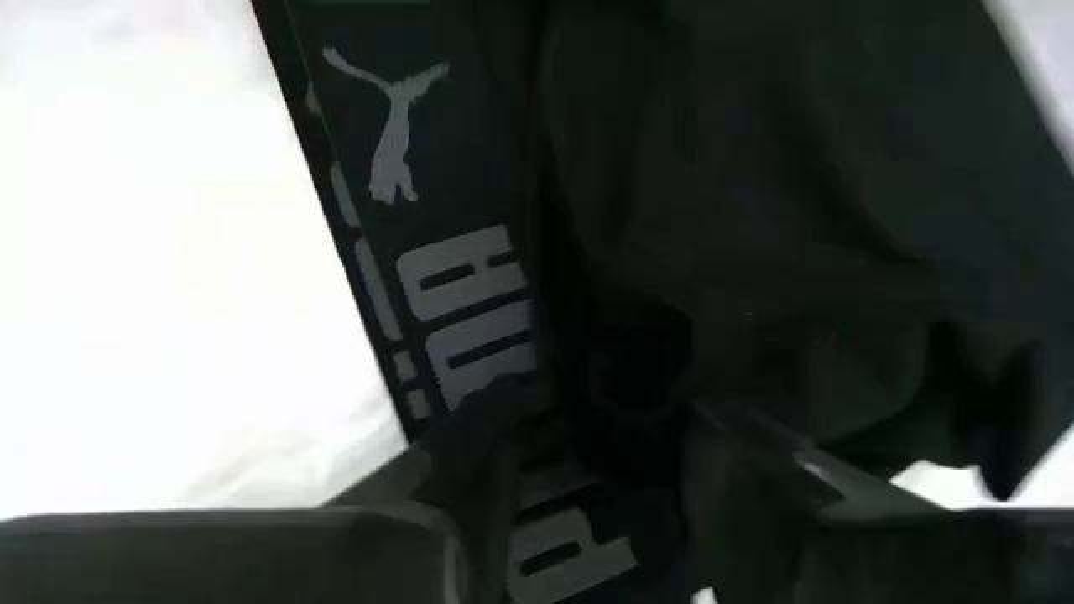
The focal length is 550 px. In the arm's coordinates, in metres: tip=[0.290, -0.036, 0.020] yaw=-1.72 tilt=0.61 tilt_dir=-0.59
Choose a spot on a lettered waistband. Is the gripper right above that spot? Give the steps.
Lettered waistband: at (427, 287)
Spot straight below the gripper: (557, 404)
Offset right in the picture ≈ -0.031 m
Offset up in the picture ≈ 0.028 m
Picture right, in the arm's axes = (cos(yaw), sin(yaw)) = (cos(-1.72), sin(-1.72)) = (-0.149, -0.989)
Picture up, in the arm's axes = (-sin(yaw), cos(yaw)) = (0.989, -0.149)
Move = offset right × picture right + offset up × picture up = -0.031 × (-0.149, -0.989) + 0.028 × (0.989, -0.149) = (0.032, 0.026) m
Goal = tip + move = (0.290, -0.036) + (0.032, 0.026) = (0.322, -0.010) m
Distance to move = √(0.032² + 0.026²) = 0.041 m
Lined up (within 0.02 m)? 0.041 ≥ 0.02, so no
